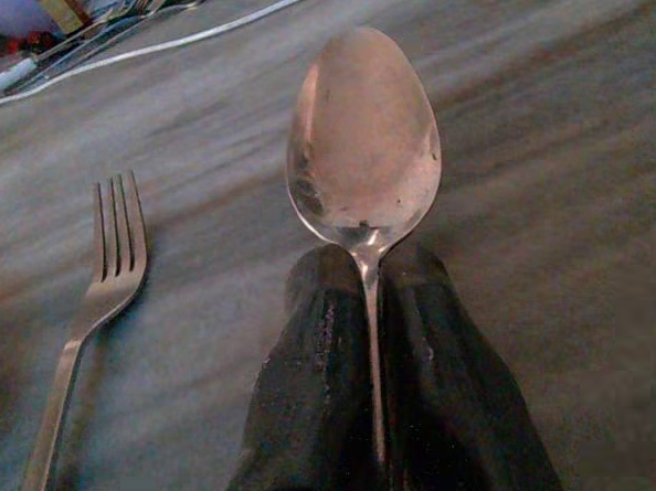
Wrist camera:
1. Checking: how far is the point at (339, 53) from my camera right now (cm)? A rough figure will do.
13 cm
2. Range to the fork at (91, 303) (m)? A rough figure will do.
0.14 m
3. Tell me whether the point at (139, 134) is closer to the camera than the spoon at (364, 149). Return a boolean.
false
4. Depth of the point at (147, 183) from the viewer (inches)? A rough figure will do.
7 in
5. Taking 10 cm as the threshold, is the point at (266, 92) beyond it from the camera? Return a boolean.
true
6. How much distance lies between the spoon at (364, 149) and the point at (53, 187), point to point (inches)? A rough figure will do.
7 in
